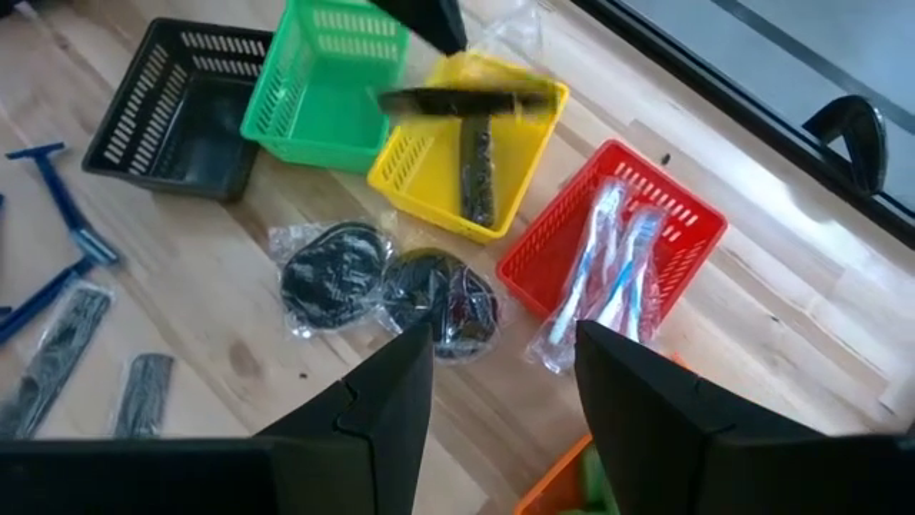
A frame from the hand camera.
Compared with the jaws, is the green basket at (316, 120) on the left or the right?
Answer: left
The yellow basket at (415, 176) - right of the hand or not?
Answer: no
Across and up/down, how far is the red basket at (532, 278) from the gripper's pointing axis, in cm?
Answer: 4.4 cm right, 9.4 cm down
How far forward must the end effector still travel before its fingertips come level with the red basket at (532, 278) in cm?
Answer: 25.8 cm
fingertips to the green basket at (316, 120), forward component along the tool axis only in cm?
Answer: 35.3 cm
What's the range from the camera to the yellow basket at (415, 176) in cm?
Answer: 41.4 cm
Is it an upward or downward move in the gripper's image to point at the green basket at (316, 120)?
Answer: up
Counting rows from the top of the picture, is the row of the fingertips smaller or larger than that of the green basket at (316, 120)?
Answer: larger
